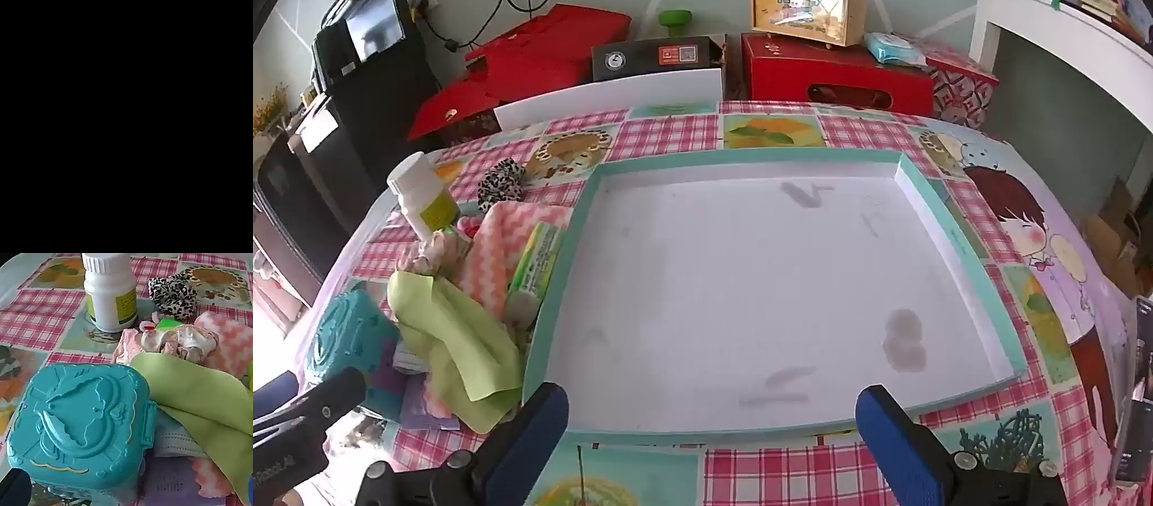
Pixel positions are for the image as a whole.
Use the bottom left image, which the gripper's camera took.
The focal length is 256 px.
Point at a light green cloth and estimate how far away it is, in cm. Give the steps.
Position in the image: (223, 420)
Edge pixels: (193, 440), (249, 391)
Size in pixels = √((249 − 193)² + (440 − 391)²) = 74 px
Physical size ≈ 5.2 cm
Depth = focal length × physical size / size in pixels = 256 × 5.2 / 74 = 18.0 cm
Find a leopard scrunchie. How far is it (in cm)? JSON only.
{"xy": [173, 295], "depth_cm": 29.6}
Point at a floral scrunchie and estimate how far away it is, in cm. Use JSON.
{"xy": [173, 345], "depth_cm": 19.3}
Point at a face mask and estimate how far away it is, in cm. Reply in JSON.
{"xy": [177, 445], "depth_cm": 17.0}
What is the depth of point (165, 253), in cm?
41.4
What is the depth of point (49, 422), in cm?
13.4
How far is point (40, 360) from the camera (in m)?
0.28
